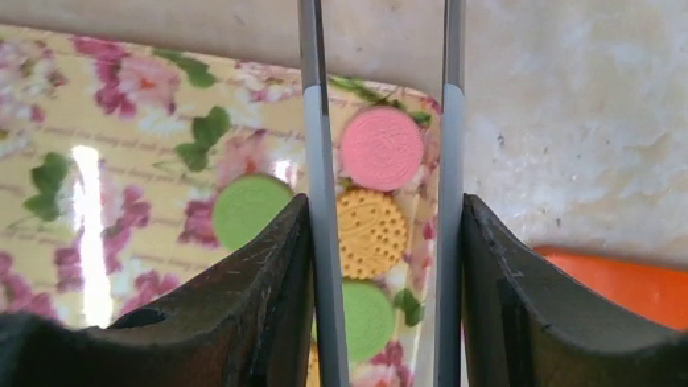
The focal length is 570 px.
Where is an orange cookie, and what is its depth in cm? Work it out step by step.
Location: (370, 215)
Opposite edges: (370, 191), (376, 275)
Size in pixels = √((376 - 370)² + (275 - 191)²) = 84 px
Real size ≈ 4.5 cm
Distance = focal length × real size / size in pixels = 570 × 4.5 / 84 = 30.5 cm
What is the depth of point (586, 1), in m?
0.317
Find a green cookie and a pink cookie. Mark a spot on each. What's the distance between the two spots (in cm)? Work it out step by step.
Green cookie: at (252, 200), depth ≈ 30.0 cm
Pink cookie: at (380, 140), depth ≈ 30.4 cm
Difference in the image plane ≈ 7.4 cm
Depth difference = 30.4 - 30.0 = 0.4 cm
Total distance = √(difference in the image plane² + depth difference²) = √(7.4² + 0.4²) = 7.4 cm
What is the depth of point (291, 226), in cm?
11.5
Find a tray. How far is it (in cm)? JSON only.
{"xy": [16, 114], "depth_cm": 30.0}
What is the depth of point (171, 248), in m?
0.305
